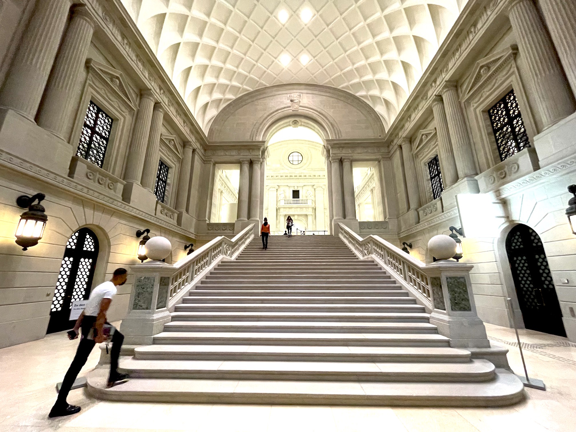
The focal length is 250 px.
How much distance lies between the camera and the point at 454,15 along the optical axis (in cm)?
909

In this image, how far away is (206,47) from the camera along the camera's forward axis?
12977mm

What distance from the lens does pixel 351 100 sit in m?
16.7

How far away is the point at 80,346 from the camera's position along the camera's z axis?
2789 millimetres

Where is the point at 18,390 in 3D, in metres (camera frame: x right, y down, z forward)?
(-3.41, 2.21, 3.14)

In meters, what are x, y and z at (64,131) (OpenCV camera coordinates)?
(-5.78, -2.19, 6.43)

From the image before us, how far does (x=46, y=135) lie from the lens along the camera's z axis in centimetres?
577

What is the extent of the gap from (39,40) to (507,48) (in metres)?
12.5

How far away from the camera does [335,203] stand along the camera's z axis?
1516 cm

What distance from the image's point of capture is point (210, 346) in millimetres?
3988

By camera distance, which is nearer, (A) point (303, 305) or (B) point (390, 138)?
(A) point (303, 305)

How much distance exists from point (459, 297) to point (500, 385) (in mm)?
1404

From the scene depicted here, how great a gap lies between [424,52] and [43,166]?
1455cm

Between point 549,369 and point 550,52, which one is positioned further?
point 550,52

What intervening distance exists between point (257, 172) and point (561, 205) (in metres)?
13.4

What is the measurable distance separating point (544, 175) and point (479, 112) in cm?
405

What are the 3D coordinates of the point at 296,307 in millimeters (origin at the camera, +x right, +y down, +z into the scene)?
(179, 1920, 5207)

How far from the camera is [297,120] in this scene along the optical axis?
17266mm

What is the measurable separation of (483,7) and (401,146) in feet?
23.0

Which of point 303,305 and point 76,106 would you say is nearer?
point 303,305

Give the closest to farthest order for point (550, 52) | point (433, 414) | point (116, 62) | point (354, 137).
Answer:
point (433, 414) < point (550, 52) < point (116, 62) < point (354, 137)

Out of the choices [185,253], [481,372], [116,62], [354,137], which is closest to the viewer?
[481,372]

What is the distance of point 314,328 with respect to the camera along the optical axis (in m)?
4.42
